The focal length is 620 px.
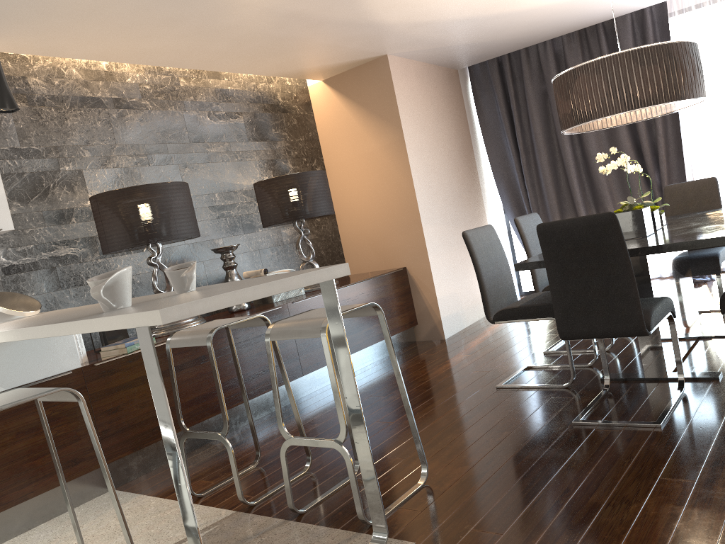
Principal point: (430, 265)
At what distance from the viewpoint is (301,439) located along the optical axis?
2.44 meters

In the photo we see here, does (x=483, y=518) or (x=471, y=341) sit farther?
(x=471, y=341)

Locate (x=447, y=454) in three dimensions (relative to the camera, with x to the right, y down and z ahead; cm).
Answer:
(8, 87, 289)

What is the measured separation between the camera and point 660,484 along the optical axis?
7.27 feet

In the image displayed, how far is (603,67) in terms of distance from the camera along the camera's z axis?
3.21 metres

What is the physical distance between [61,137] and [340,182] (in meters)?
2.39

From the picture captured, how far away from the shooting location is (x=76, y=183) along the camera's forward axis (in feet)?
13.2

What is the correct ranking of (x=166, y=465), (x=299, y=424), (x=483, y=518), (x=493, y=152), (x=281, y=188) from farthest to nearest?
(x=493, y=152)
(x=281, y=188)
(x=166, y=465)
(x=299, y=424)
(x=483, y=518)

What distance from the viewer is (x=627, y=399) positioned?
123 inches

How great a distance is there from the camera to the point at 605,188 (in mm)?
6132

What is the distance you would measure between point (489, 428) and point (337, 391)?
1.08 m

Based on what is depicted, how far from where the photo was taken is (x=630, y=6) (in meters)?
5.32

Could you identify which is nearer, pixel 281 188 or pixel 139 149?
pixel 139 149

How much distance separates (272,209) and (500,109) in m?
2.83

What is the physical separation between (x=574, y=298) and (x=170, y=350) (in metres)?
1.88

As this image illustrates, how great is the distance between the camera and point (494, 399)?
11.6 ft

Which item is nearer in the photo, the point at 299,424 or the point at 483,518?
the point at 483,518

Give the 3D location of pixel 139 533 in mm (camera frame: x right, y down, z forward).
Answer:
(-1269, 1160, 2705)

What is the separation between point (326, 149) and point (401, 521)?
13.7 ft

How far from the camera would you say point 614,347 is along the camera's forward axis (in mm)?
4122

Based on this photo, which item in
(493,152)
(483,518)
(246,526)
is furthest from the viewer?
(493,152)

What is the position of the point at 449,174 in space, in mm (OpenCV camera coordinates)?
(175, -872, 5957)

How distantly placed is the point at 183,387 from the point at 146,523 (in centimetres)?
102
